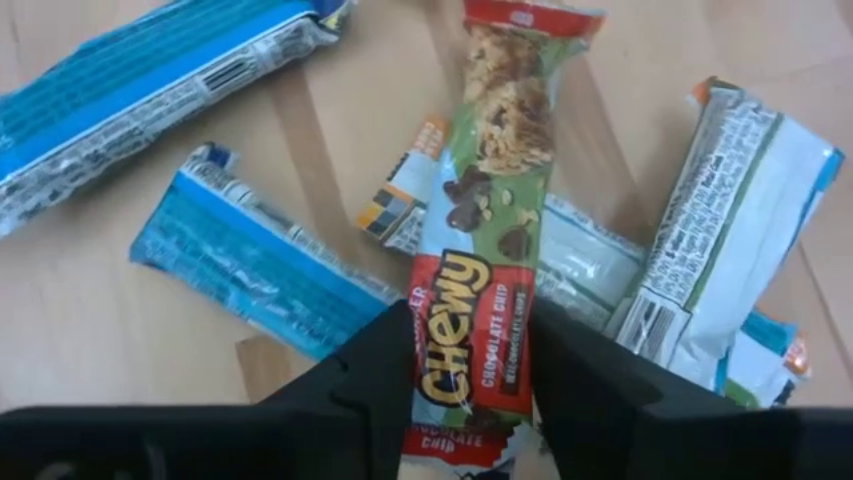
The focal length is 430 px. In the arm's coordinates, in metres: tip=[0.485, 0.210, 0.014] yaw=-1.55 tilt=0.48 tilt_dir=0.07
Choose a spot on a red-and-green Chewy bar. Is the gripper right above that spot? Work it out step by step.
Red-and-green Chewy bar: pixel (483, 240)
Where the gripper would land: (470, 316)
Gap right in the image ≈ 0.002 m
Gap up in the image ≈ 0.017 m
Image right, in the arm's axes = (cos(yaw), sin(yaw)) = (cos(-1.55), sin(-1.55)) = (0.021, -1.000)
Image up, in the arm's axes = (-sin(yaw), cos(yaw)) = (1.000, 0.021)
Move = gap right × image right + gap up × image up = 0.002 × (0.021, -1.000) + 0.017 × (1.000, 0.021) = (0.017, -0.002) m
Target = tip + move = (0.485, 0.210) + (0.017, -0.002) = (0.502, 0.208) m
Length of the move = √(0.017² + (-0.002)²) = 0.017 m
Lined up (within 0.02 m)? 0.017 < 0.02, so yes
